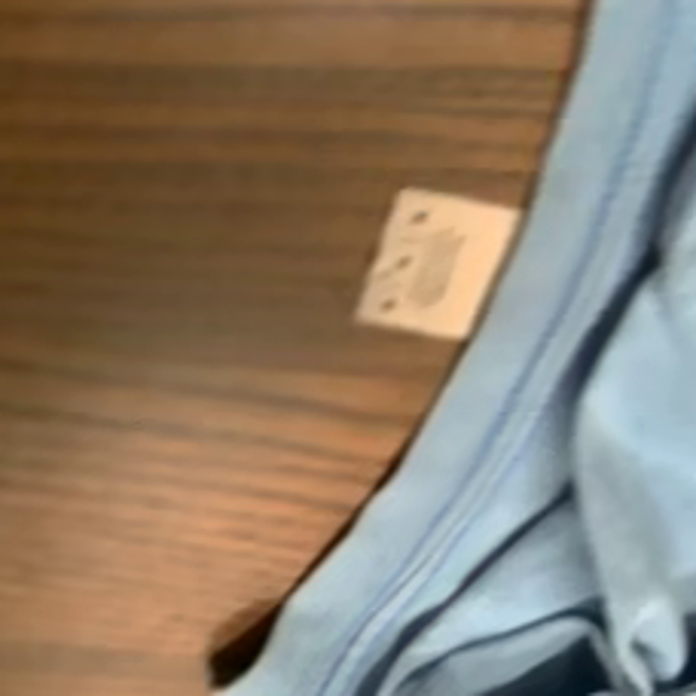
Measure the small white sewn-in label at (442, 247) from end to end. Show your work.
Physical size ≈ 2.6 cm
Edge pixels: (413, 331), (460, 199)
Size in pixels = √((460 − 413)² + (331 − 199)²) = 140 px
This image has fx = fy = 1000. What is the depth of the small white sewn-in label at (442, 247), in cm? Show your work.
Depth = focal length × physical size ÷ size in pixels = 1000 × 2.6 ÷ 140 = 18.6 cm
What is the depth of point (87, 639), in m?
0.215
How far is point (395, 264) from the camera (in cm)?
18.0
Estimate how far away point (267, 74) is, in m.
0.161
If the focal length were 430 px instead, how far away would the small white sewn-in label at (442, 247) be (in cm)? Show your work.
Depth = focal length × physical size ÷ size in pixels = 430 × 2.6 ÷ 140 = 8.0 cm
